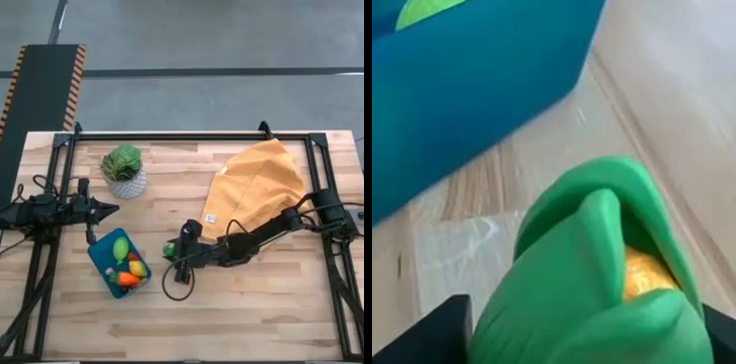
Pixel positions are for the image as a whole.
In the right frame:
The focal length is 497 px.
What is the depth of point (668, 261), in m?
0.08
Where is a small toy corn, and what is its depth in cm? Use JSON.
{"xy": [592, 340], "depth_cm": 6.8}
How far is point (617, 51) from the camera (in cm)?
24.8
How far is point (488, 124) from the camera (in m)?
0.18
